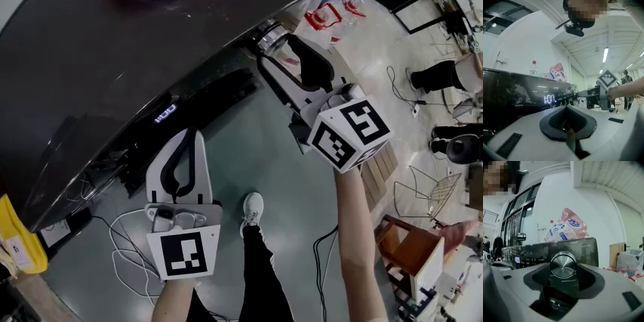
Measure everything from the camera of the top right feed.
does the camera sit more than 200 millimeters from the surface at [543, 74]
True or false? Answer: true
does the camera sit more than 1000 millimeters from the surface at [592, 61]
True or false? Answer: true
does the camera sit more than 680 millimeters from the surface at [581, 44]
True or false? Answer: true
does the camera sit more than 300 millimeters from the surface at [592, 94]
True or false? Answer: false
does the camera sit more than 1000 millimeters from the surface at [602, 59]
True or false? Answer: true
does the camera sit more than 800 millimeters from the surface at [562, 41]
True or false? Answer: true
